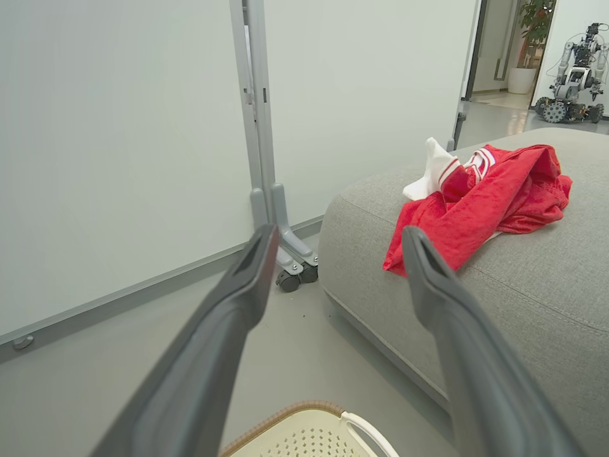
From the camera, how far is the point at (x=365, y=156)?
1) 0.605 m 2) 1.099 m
2) 1.099 m

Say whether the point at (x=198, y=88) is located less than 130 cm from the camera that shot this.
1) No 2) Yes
2) Yes

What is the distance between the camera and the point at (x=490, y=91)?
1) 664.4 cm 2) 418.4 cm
2) 418.4 cm

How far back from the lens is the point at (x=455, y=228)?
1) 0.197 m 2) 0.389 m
2) 0.389 m

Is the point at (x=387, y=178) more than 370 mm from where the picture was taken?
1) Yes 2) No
1) Yes

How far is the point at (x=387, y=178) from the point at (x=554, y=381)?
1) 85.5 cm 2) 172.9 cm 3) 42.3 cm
3) 42.3 cm

